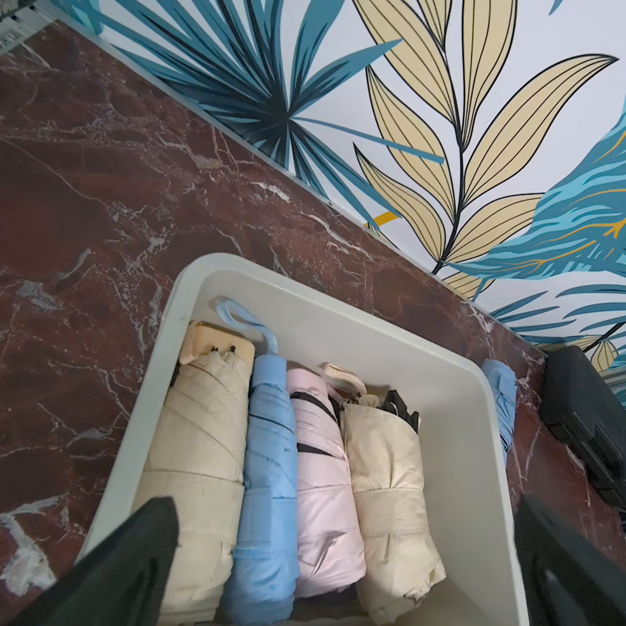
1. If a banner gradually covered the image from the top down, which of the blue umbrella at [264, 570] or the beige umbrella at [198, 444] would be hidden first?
the beige umbrella
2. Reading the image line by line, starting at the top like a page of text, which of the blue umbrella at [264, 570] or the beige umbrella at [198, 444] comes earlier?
the beige umbrella
